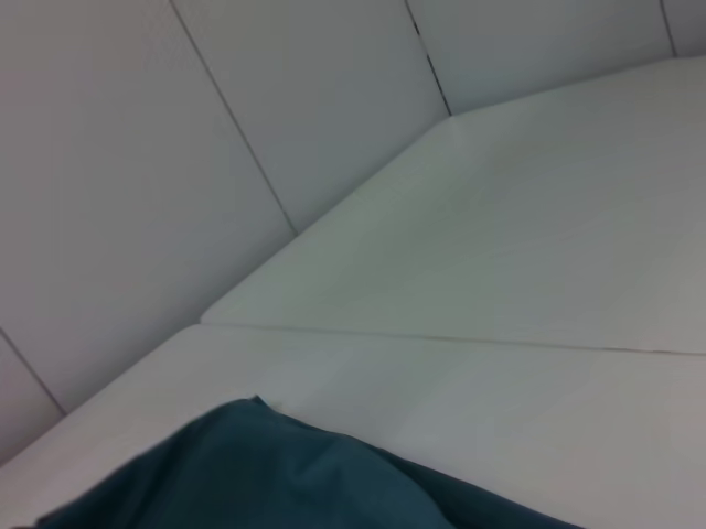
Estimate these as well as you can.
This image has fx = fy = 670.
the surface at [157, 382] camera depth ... 730 millimetres
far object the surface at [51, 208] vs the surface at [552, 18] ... the surface at [552, 18]
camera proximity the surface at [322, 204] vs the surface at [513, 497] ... the surface at [513, 497]
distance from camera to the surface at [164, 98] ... 853 millimetres
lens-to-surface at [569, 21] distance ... 933 millimetres
